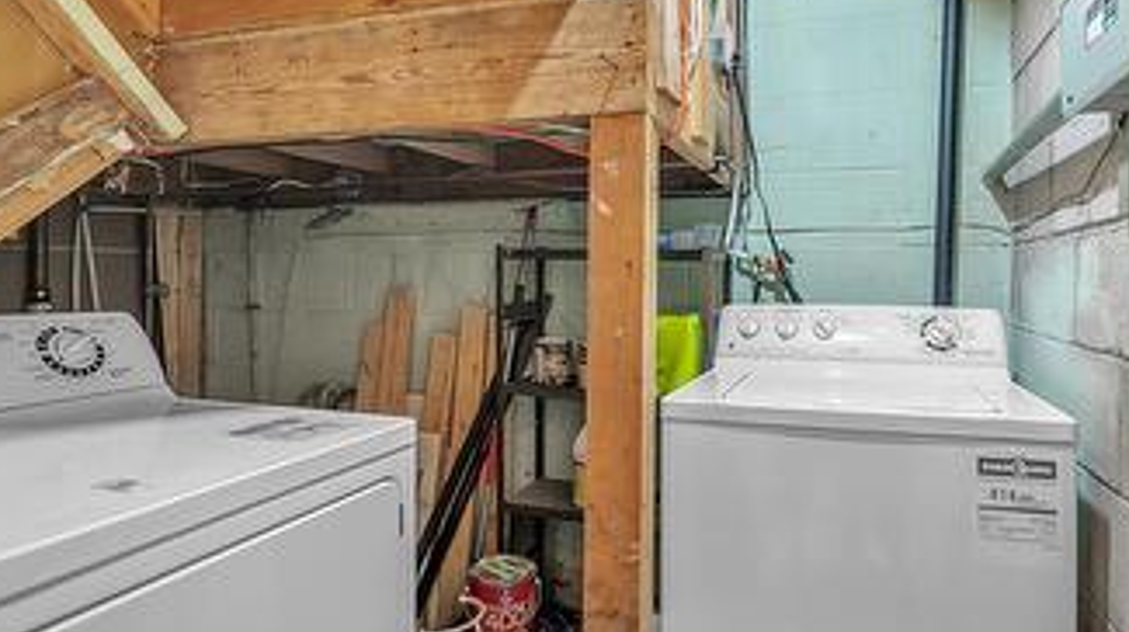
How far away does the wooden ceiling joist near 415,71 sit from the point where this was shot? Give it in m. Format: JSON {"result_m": 1.42}
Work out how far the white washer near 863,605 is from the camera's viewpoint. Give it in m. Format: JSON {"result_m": 1.35}
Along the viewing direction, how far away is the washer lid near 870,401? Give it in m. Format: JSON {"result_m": 1.49}
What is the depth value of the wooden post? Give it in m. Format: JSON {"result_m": 1.34}
